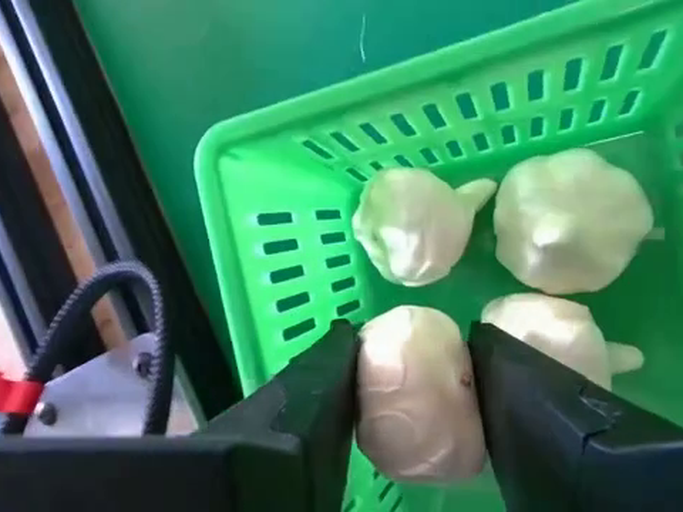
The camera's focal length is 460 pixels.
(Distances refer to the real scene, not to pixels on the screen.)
Prompt: Give an estimate of the distance between point 316,383 and point 535,216. Tell me briefly.
Response: The straight-line distance between point 316,383 and point 535,216 is 0.066 m.

Prompt: How far back from the lens is point 480,370? Tell me briefly.
Response: The camera sees point 480,370 at a depth of 0.092 m.

Prompt: Along the viewing direction, how far away is point 289,411? Tell me briefly.
Response: Measured from the camera, point 289,411 is 0.065 m away.

Prompt: Report the depth value at point 316,383. Tell me briefly.
Response: The scene depth at point 316,383 is 0.074 m.

Prompt: In three-dimensional space, how far apart are point 383,290 and point 480,370? Use a full sentence.
Response: The vector from point 383,290 to point 480,370 has a length of 0.062 m.

